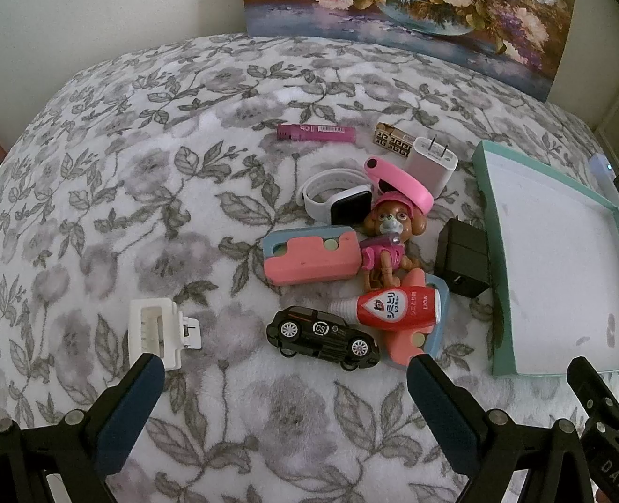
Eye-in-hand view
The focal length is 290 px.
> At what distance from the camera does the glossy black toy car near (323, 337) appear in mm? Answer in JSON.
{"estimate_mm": 168}
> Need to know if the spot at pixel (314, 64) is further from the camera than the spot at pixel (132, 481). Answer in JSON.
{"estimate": true}
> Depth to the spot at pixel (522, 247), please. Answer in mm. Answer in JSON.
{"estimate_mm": 229}
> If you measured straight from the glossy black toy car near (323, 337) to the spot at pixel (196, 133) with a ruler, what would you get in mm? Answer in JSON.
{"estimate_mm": 257}
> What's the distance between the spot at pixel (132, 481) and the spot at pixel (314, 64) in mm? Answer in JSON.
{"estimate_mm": 523}
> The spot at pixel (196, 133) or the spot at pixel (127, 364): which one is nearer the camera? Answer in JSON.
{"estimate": "spot at pixel (127, 364)"}
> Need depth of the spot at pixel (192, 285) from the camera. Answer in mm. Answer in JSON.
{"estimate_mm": 213}
